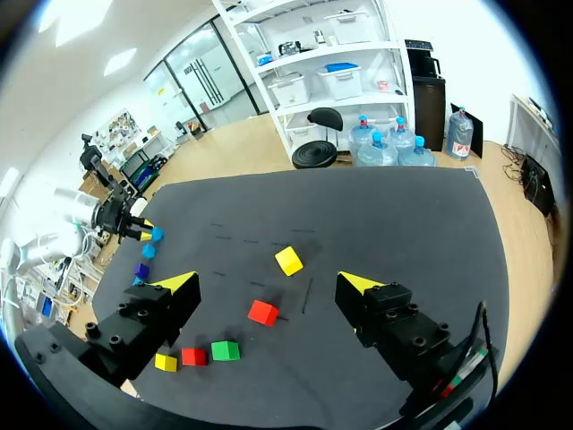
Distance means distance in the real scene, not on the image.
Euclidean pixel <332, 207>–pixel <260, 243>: 16 cm
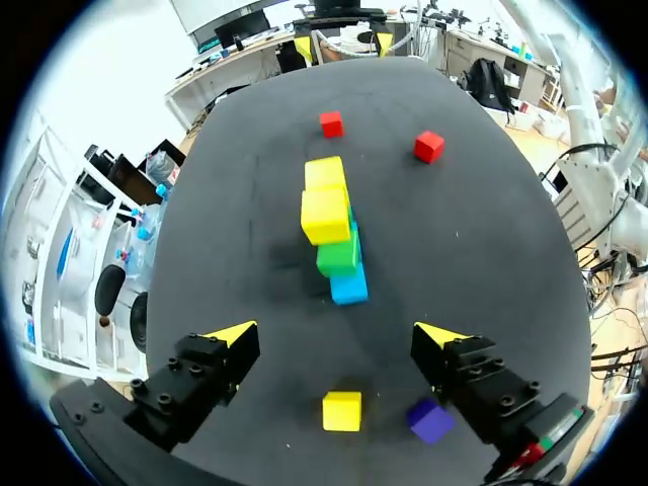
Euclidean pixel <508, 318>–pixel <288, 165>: 35 cm
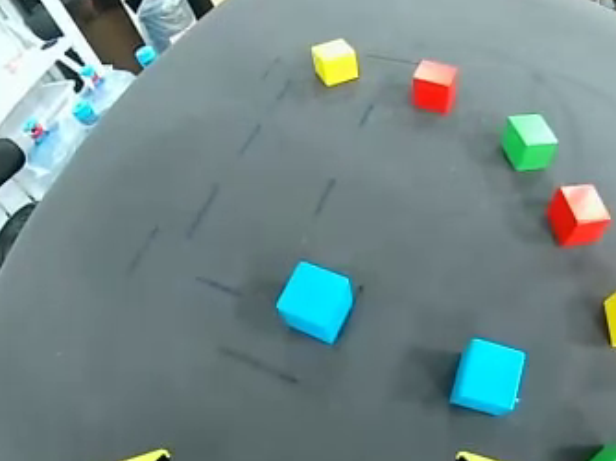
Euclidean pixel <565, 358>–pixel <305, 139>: 24 cm
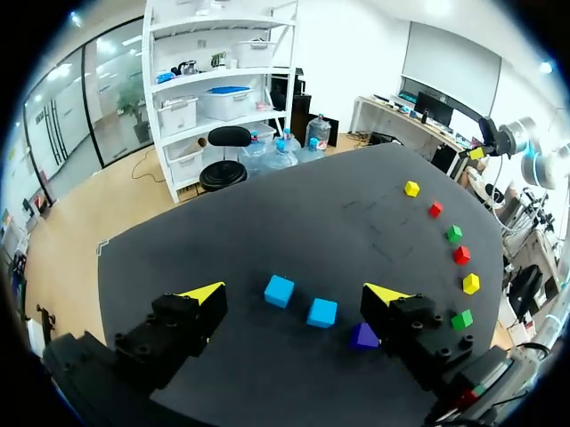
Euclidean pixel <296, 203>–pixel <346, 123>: 281 cm
